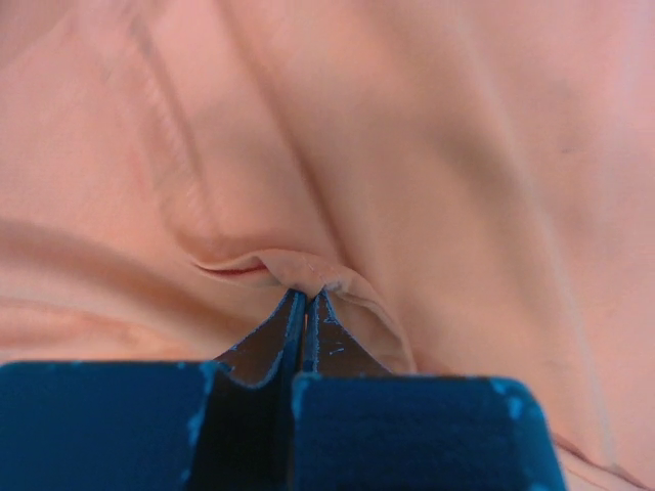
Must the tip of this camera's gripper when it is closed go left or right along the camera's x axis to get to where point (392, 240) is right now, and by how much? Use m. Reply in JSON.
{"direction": "right", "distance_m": 0.033}

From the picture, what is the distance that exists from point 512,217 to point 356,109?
8.2 cm

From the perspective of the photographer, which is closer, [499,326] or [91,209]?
[91,209]

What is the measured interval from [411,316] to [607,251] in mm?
98

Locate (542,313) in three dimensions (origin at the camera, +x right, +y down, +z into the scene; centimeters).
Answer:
(10.4, 3.1, 19.0)

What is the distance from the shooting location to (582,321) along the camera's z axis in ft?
0.645

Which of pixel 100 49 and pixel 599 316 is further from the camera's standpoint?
pixel 599 316

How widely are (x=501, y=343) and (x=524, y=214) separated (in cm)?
6.4

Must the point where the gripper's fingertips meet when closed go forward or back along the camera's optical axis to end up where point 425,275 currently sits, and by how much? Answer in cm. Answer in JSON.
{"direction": "forward", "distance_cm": 2.3}

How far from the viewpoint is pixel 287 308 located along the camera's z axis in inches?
4.66

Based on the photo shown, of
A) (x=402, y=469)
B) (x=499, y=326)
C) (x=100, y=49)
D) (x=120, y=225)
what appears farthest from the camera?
(x=499, y=326)

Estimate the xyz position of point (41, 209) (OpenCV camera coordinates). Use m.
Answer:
(-0.097, -0.013, 0.135)

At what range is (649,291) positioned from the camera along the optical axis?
0.198m

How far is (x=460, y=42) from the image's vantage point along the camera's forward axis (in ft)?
0.464

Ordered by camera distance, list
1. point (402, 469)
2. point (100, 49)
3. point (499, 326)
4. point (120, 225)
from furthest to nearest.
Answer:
point (499, 326) > point (120, 225) > point (100, 49) > point (402, 469)

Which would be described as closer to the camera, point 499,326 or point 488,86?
point 488,86

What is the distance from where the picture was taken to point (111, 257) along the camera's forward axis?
146mm

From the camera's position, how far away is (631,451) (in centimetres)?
24.0

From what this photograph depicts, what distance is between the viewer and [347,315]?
0.554 feet

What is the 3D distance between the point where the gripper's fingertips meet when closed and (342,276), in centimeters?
1.7

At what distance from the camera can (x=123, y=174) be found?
13.7 centimetres

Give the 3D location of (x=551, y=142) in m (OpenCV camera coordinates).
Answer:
(0.091, -0.043, 0.161)

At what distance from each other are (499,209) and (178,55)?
5.30 inches

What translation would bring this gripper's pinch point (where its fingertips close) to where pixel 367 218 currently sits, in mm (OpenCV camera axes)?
(22, -29, 9)

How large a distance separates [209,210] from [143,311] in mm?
47

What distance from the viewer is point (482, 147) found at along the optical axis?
157mm
